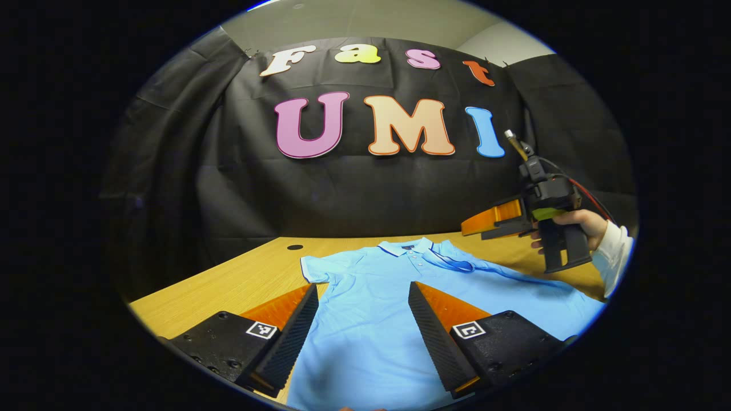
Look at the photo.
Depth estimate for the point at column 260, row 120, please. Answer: Approximately 58.3 cm
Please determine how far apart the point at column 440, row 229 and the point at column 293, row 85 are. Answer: Approximately 91.9 cm
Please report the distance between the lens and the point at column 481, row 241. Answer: Approximately 46.9 cm
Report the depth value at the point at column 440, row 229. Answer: Approximately 64.4 cm
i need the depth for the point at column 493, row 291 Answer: Approximately 20.4 cm
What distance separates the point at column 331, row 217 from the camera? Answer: Approximately 64.9 cm
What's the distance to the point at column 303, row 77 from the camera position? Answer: Approximately 57.8 cm
